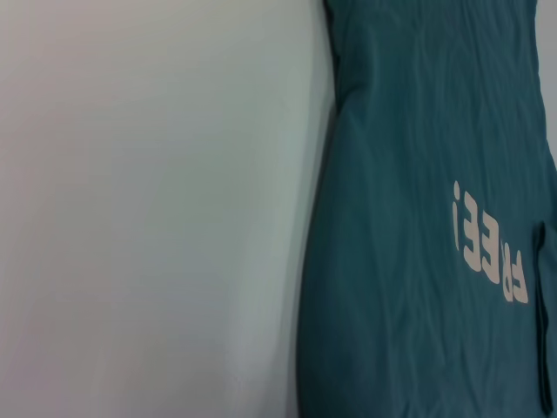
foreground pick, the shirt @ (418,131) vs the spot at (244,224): spot at (244,224)
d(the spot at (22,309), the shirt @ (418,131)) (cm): 25.2
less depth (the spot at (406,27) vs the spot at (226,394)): spot at (226,394)
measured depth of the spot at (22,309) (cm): 11.7
